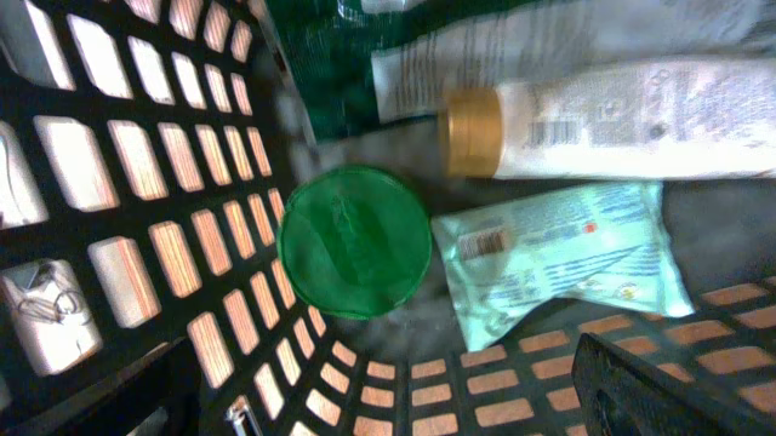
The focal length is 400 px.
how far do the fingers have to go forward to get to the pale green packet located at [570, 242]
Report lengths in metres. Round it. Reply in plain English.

Counting only the direction the gripper points, the pale green packet located at [570, 242] is ahead of the jaw tips by 0.12m.

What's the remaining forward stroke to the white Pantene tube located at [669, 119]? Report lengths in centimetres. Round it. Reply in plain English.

To be level with the white Pantene tube located at [669, 119], the gripper must still advance 13cm.

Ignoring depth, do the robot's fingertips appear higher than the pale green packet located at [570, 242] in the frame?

No.

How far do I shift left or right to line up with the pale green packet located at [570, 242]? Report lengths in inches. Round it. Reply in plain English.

To line the gripper up with the pale green packet located at [570, 242], it needs to move 4in right.

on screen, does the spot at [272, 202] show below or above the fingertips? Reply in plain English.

The spot at [272, 202] appears above the fingertips in the shot.

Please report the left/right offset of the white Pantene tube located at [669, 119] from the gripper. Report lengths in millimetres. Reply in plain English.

The left/right gap between the gripper fingers and the white Pantene tube located at [669, 119] measures 145mm right.

